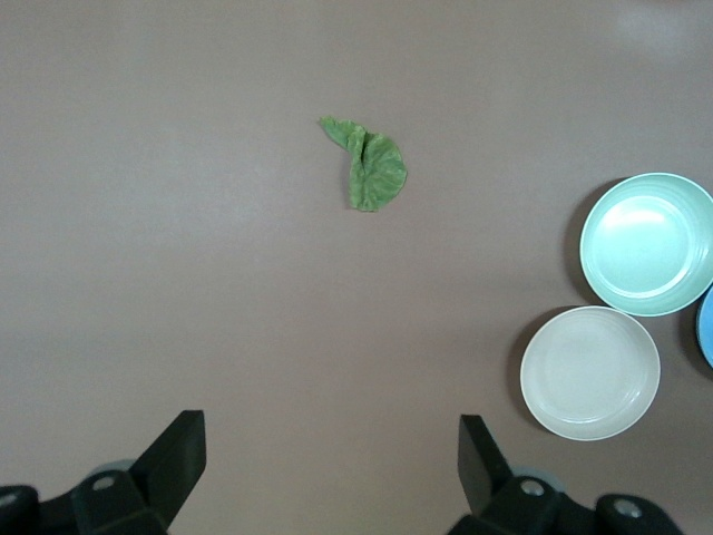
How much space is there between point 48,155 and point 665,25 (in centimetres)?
88.0

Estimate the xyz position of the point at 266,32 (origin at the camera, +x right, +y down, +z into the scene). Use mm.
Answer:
(-129, -331, 594)

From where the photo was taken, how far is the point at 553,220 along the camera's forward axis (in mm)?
612

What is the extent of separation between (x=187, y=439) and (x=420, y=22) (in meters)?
0.617

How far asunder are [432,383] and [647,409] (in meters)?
0.323

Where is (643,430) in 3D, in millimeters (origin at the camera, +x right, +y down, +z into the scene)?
(424, 237, 640)

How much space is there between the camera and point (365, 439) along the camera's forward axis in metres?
0.648

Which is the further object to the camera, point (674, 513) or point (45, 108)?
point (674, 513)

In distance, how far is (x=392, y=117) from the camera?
60.3 centimetres

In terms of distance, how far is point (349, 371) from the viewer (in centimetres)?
63.9

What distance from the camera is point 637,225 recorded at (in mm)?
604

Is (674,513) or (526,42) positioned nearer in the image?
(526,42)

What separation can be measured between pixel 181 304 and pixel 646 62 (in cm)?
73.9

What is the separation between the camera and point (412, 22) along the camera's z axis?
589mm

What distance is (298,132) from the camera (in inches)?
23.88

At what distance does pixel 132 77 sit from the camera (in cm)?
60.2

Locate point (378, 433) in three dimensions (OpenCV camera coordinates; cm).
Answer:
(2.7, 24.1, 64.7)

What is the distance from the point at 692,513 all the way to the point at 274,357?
67.3 cm

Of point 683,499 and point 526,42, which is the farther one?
point 683,499

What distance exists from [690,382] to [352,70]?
66.7 cm

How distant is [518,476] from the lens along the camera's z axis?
0.109 m
